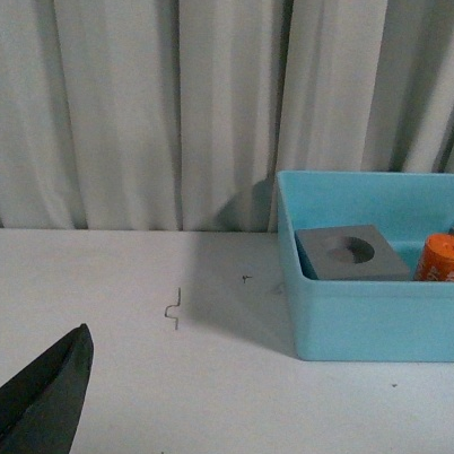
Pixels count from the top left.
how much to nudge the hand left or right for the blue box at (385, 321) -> Roughly 0.137m right for the blue box at (385, 321).
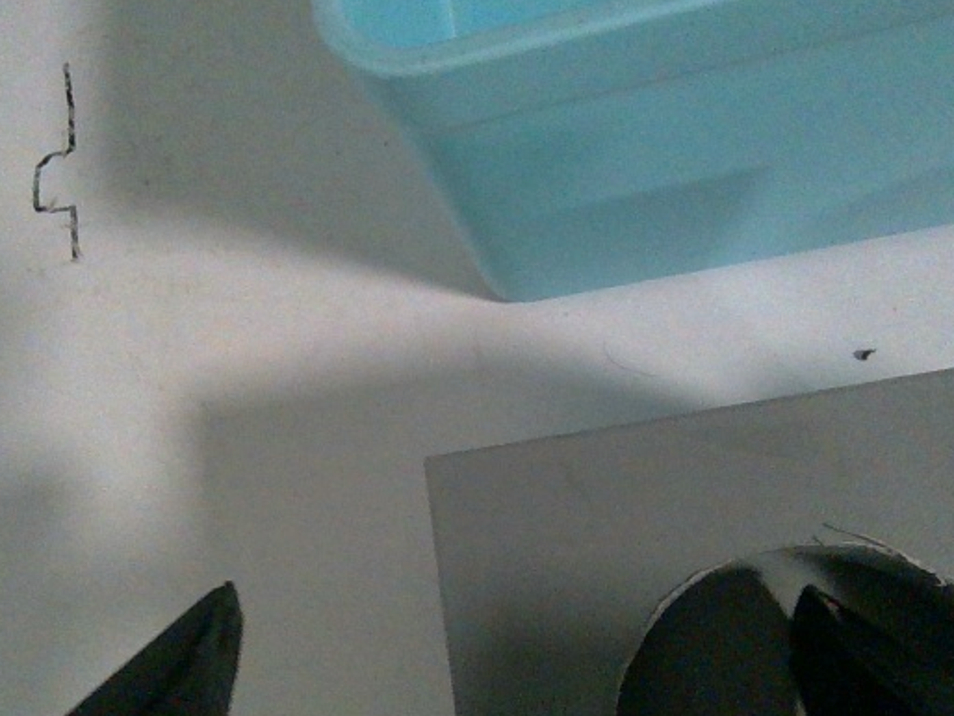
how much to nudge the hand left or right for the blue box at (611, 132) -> Roughly 0.019m right for the blue box at (611, 132).
